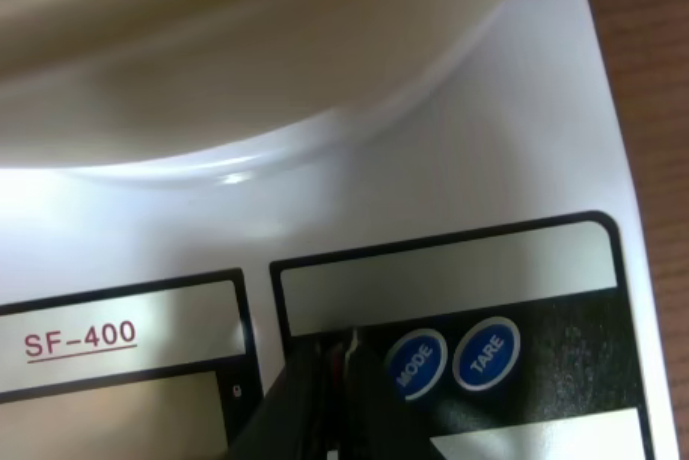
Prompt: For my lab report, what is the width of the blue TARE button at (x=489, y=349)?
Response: 15 millimeters.

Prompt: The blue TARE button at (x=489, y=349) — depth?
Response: 94 millimeters.

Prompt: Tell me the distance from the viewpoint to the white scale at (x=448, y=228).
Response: 94 millimeters.

